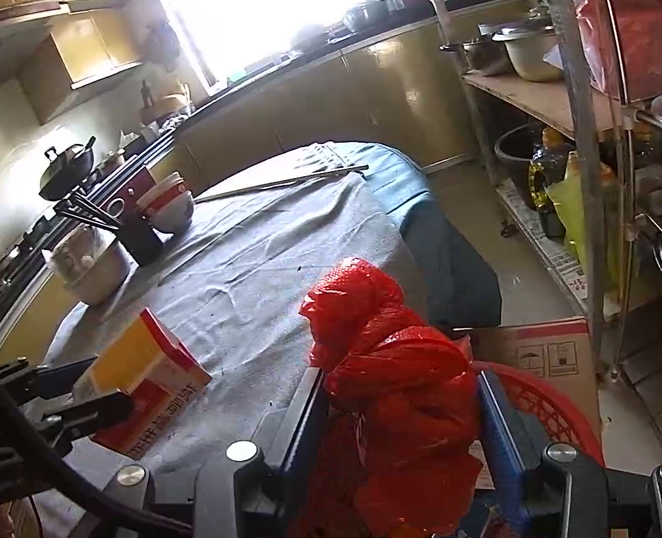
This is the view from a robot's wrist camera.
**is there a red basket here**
yes

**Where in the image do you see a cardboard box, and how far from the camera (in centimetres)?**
546,347, 41.9 cm

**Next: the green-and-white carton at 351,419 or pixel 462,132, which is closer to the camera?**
not found

